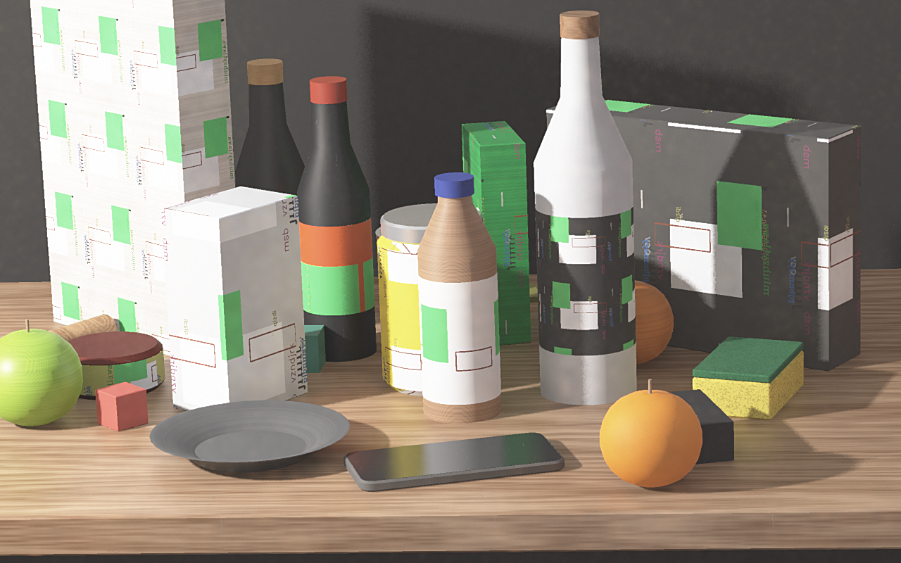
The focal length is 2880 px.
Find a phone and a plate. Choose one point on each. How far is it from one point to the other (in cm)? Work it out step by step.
Phone: pixel (452, 462), depth ≈ 209.0 cm
Plate: pixel (249, 434), depth ≈ 218.4 cm
Gap across the image ≈ 15.5 cm
Depth gap = 218.4 − 209.0 = 9.4 cm
Distance = √(gap across the image² + depth gap²) = √(15.5² + 9.4²) = 18.1 cm
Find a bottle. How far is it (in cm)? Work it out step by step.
Position in the image: (336, 231)
Edge pixels: (327, 77), (342, 361)
Size in pixels = √((342 − 327)² + (361 − 77)²) = 284 px
Actual size ≈ 23.5 cm
Distance from the camera = focal length × actual size ÷ size in pixels = 2880 × 23.5 ÷ 284 = 238.3 cm
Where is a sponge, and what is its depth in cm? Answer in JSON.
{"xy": [751, 376], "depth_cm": 217.8}
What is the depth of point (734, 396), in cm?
218.8
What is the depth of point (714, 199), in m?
2.33
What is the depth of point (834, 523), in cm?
199.0
